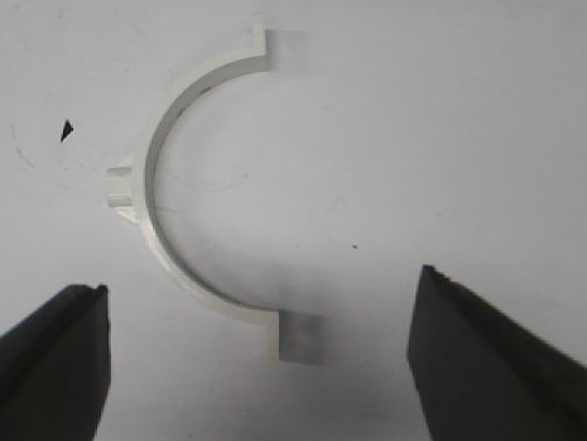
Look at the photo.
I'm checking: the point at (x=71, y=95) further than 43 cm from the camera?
No.

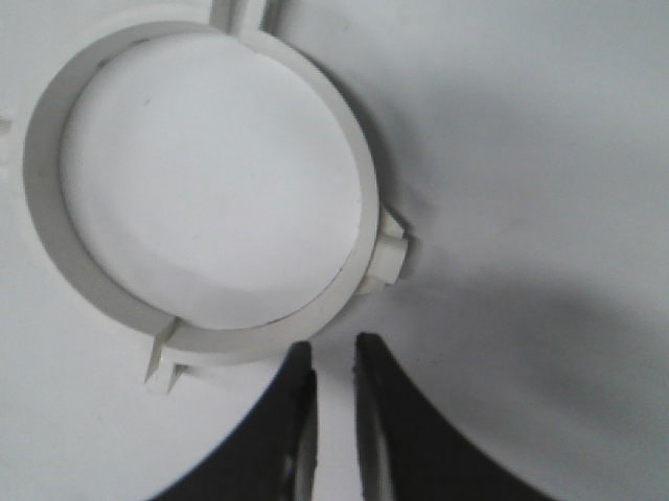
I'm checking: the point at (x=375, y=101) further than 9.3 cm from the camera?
Yes.

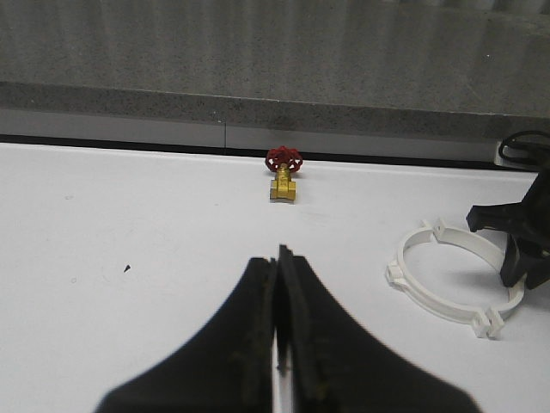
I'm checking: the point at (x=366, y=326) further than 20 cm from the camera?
Yes.

